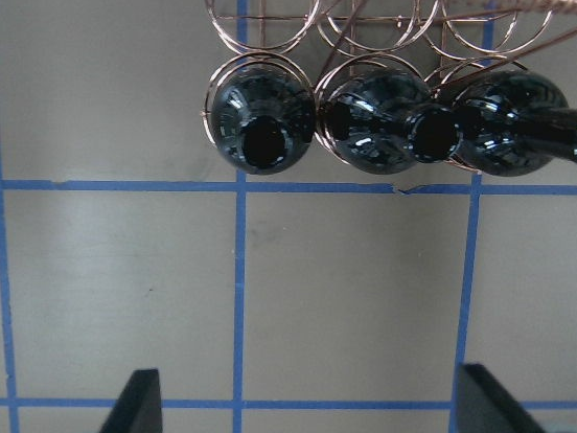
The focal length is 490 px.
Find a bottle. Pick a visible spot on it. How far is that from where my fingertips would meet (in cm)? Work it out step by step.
Where the fingertips would meet: pixel (304, 373), depth ≈ 16.0 cm
Bottle: pixel (382, 122), depth ≈ 29.8 cm
Ahead = object depth - fingertip depth = 29.8 - 16.0 = 13.8 cm
Right of the fingertips ≈ 5.8 cm
Down from the fingertips ≈ -10.4 cm
Total distance = √(ahead² + right² + down²) = √(13.8² + 5.8² + (-10.4)²) = 18.2 cm
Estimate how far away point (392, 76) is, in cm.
32.0
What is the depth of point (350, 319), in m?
0.517
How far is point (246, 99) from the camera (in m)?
0.307
